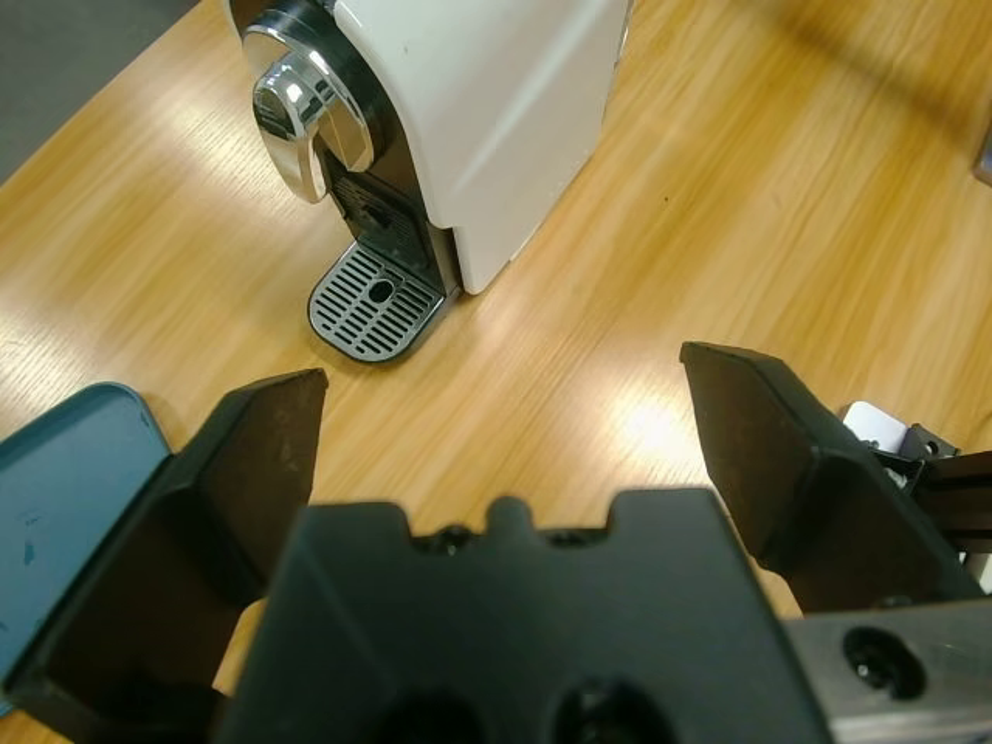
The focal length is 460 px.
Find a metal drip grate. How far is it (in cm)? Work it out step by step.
Location: (369, 309)
Endpoints: (323, 279), (415, 338)
Size in the image = √((415 − 323)² + (338 − 279)²) = 109 px
Physical size ≈ 8.2 cm
Distance from the camera = focal length × physical size ÷ size in the image = 460 × 8.2 ÷ 109 = 34.6 cm
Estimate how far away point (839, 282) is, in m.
0.361
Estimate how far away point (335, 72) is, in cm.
17.5
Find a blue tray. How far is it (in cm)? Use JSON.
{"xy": [73, 468], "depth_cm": 32.5}
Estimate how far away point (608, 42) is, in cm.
28.3
